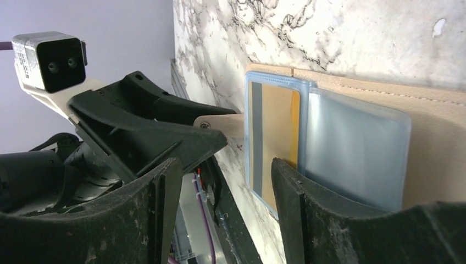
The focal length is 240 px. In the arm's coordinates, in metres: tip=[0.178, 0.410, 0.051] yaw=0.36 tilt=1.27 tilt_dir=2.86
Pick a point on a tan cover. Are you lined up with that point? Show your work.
Tan cover: at (434, 106)
Spot straight below the gripper: (273, 156)
Offset right in the picture ≈ 0.087 m
Offset up in the picture ≈ 0.045 m
Picture right, in the arm's axes = (cos(yaw), sin(yaw)) = (cos(0.36), sin(0.36)) = (0.936, 0.352)
Picture up, in the arm's axes = (-sin(yaw), cos(yaw)) = (-0.352, 0.936)
Move = offset right · picture right + offset up · picture up = 0.087 · (0.936, 0.352) + 0.045 · (-0.352, 0.936) = (0.066, 0.073) m
Goal = tip + move = (0.178, 0.410) + (0.066, 0.073) = (0.244, 0.483) m
Length of the move = √(0.066² + 0.073²) = 0.098 m
Lined up (within 0.02 m)? 0.098 ≥ 0.02, so no
